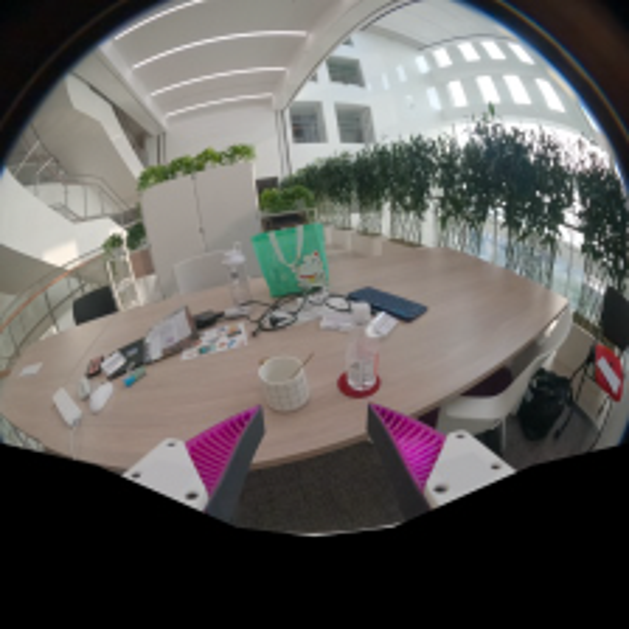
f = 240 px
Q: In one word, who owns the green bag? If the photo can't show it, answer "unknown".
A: Unknown
Q: What's the camera depth reading for the spot at column 285, row 209? A rough figure will do.
A: about 308 centimeters
Q: The spot at column 161, row 172 from the table at column 450, row 310, distance? A rough figure will do.
A: about 337 centimeters
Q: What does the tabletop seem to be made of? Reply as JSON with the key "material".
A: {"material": "wood or wood-look laminate"}
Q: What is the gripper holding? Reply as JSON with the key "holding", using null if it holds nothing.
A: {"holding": null}
